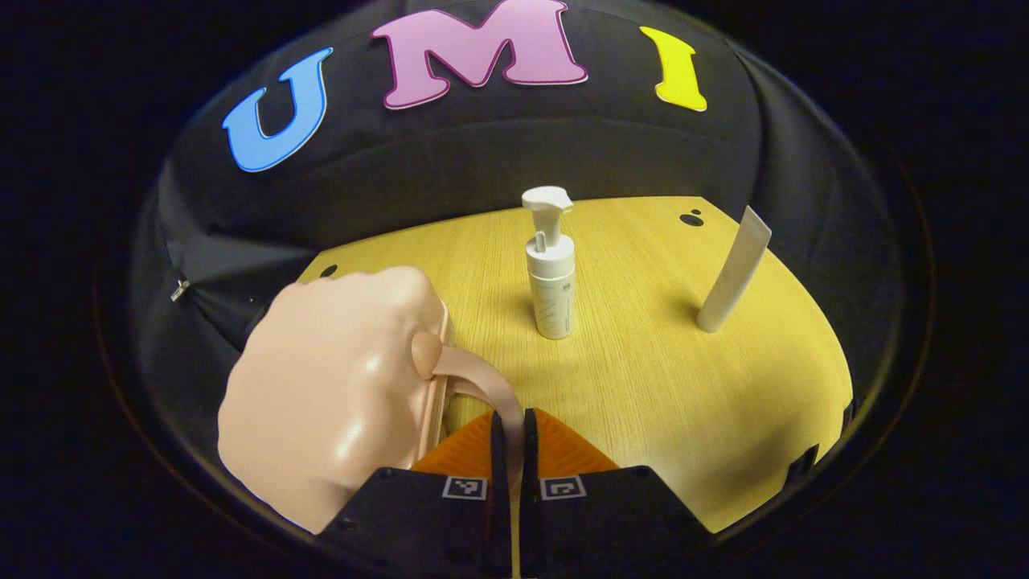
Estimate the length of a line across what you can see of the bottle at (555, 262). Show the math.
Physical size: about 4.1 cm
Endpoints: (527, 264), (574, 261)
Size in the image = sqrt((574 - 527)^2 + (264 - 261)^2) = 47 px
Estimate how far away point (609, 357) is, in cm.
26.6
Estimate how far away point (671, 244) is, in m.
0.399
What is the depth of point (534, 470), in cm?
8.0
